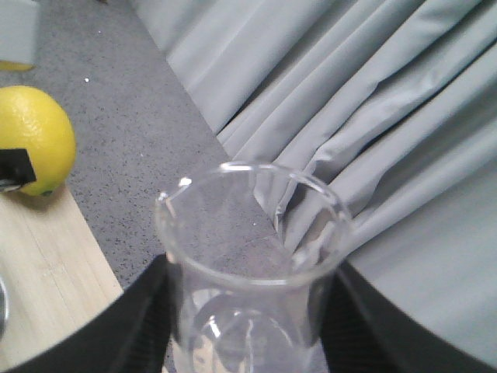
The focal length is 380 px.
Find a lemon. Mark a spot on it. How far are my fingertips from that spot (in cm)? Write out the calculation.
Where the fingertips would meet: pixel (253, 281), depth: about 11.7 cm
Lemon: pixel (35, 124), depth: about 27.8 cm
Ahead = object depth - fingertip depth = 27.8 - 11.7 = 16.1 cm
Right of the fingertips: about -15.7 cm
Down from the fingertips: about -7.1 cm
Distance = sqrt(ahead^2 + right^2 + down^2) = sqrt(16.1^2 + (-15.7)^2 + (-7.1)^2) = 23.6 cm
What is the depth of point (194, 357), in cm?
10.6
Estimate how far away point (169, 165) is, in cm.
50.9
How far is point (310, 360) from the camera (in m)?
0.119
